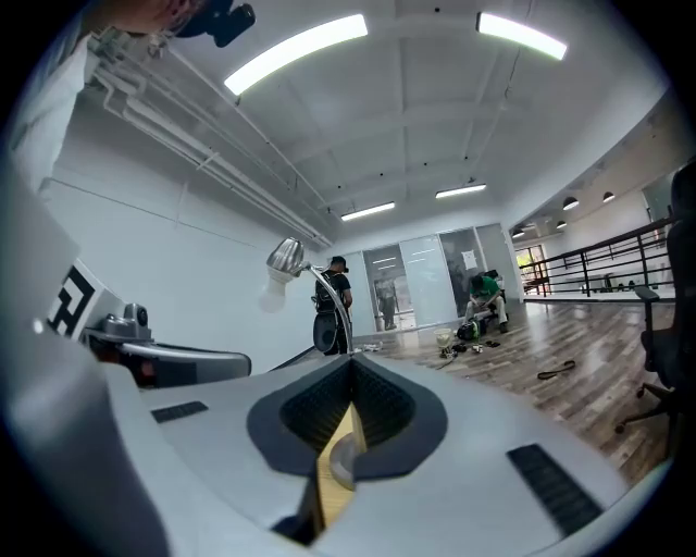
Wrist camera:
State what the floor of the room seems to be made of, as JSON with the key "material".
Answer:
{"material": "wood or wood-look planks"}
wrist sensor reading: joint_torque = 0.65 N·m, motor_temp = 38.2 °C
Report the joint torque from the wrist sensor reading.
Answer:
0.65 N·m
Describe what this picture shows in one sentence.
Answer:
A fisheye view of a large white-walled room with long ceiling lights, where one person in dark clothes stands and another in a green top sits near scattered items on the floor, with grey equipment in the foreground.
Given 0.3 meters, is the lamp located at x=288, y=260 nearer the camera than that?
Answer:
yes
